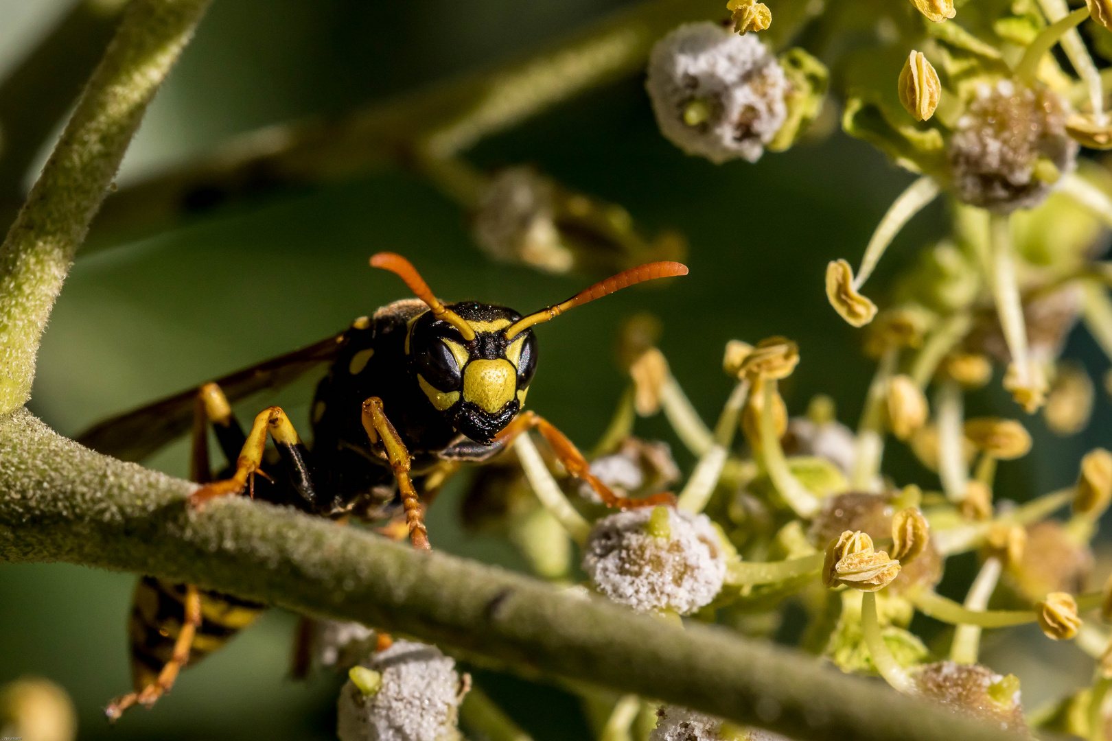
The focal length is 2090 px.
Let me know the depth of the wasp. (in cm) No need to be exact. Leave out the unit.
5
Report the depth value at the point at column 257, row 519. (in cm) No need to be exact. Leave out the unit.
4
Check whether the distance from the camera to the point at column 236, row 287 is below 10 centimetres. (yes/no)
Yes
What's the distance to the point at column 218, row 248 from the camera position, in cm? No need to be exact. Leave out the unit.
7
Say the depth of the point at column 267, row 247. (in cm) No need to be exact. Leave out the unit.
7
